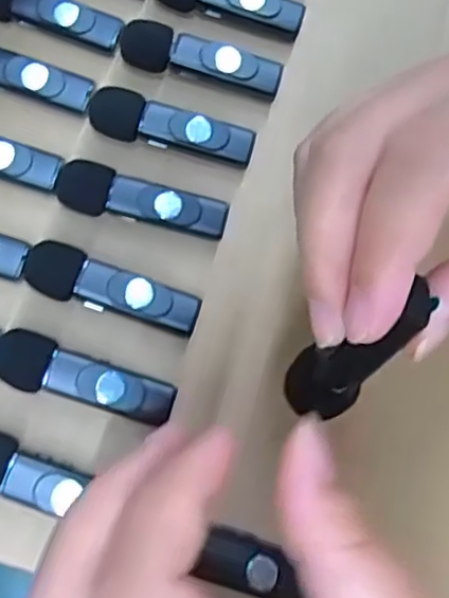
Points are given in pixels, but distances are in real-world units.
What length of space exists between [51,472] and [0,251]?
0.255 ft

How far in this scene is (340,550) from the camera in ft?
0.506

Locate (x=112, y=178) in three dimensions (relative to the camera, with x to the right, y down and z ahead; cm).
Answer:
(-4.2, -4.6, 26.0)

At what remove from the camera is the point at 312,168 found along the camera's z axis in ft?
0.575

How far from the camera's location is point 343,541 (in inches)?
6.11

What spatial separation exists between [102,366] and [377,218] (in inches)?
4.91

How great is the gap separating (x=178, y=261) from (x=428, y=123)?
12.8 centimetres

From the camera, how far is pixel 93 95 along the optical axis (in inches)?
10.43

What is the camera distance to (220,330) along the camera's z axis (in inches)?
10.41

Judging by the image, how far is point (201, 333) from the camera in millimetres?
264

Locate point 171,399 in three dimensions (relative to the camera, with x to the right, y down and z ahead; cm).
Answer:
(-1.9, 3.4, 25.2)

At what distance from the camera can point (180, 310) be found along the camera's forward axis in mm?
257

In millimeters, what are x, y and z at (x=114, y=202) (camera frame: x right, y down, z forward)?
(-41, -36, 258)

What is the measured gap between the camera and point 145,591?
0.453 feet

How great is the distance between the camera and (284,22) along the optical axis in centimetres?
27.9

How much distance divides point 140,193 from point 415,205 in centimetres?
12.9

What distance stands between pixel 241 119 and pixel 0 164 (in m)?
0.099

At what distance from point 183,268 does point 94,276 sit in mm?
35
